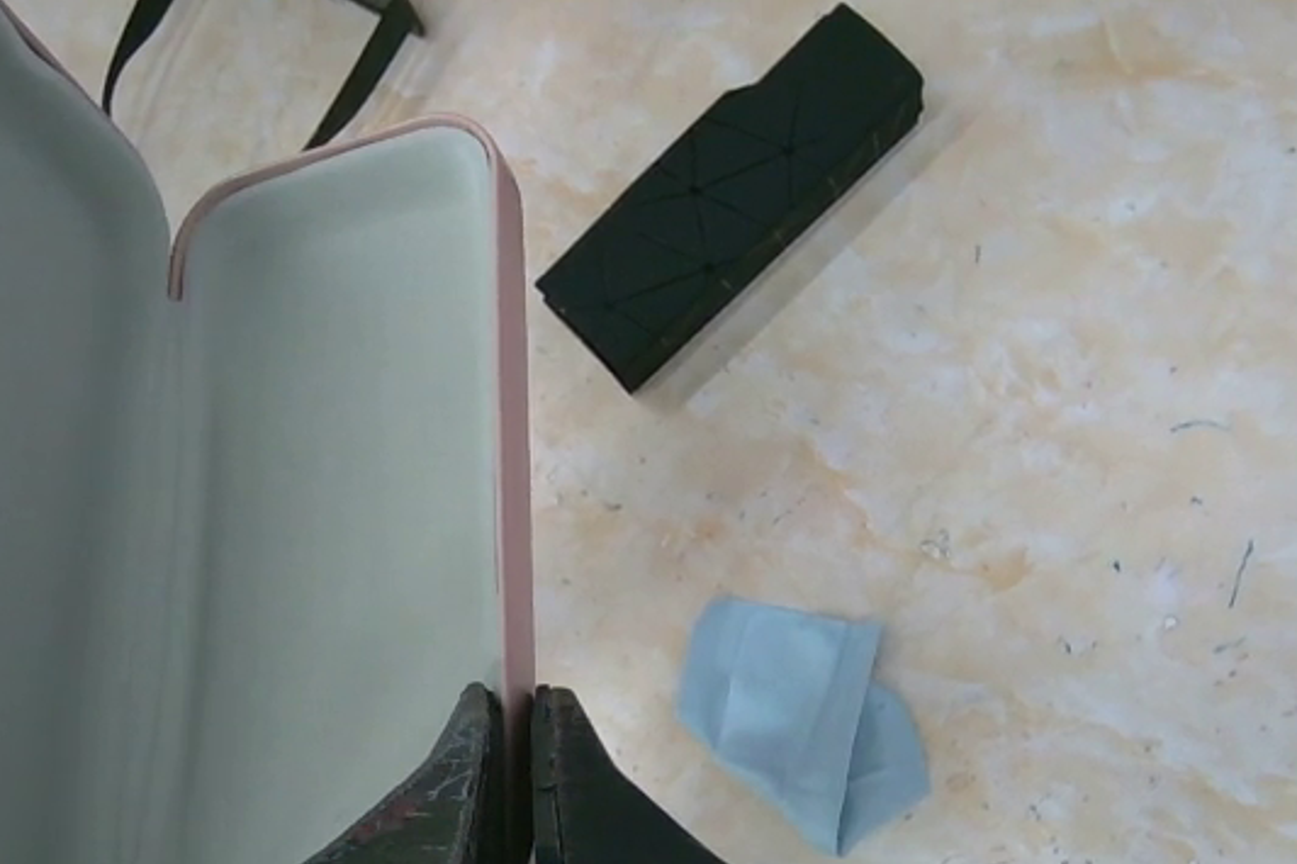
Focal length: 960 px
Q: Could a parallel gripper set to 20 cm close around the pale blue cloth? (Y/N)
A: Y.
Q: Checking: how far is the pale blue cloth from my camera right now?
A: 36.5 cm.
